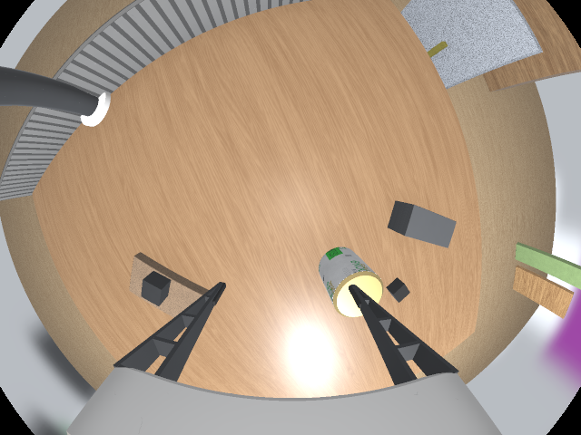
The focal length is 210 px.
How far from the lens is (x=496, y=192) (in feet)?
4.337

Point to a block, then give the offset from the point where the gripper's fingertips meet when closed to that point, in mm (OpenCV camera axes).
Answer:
(155,287), offset (-219, 57, 114)

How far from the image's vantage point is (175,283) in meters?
0.322

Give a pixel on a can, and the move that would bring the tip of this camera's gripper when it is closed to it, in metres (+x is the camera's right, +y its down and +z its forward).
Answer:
(345, 273), offset (0.074, 0.014, 0.093)

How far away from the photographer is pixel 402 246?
0.364 metres

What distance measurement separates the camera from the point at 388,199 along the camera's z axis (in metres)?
0.345

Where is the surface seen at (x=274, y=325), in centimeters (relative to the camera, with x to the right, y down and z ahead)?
(-3.2, 21.5, 37.7)

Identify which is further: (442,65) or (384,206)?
(442,65)

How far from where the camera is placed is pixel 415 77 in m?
0.304

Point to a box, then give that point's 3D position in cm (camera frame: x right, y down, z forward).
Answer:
(177, 289), at (-20.4, 13.0, 32.5)

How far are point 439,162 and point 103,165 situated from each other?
2.236 ft

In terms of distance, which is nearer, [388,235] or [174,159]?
[174,159]

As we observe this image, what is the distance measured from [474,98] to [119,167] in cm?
238.0

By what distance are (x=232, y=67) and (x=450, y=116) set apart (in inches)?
17.70

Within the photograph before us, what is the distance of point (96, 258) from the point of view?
327 mm

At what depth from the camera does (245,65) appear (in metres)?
0.287

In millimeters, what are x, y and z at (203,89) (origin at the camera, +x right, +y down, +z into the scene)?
(-148, -219, 289)

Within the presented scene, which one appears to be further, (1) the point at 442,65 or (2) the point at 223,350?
(1) the point at 442,65

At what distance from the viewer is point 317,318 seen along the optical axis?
38.0 centimetres

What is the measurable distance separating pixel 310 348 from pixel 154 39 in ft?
2.248
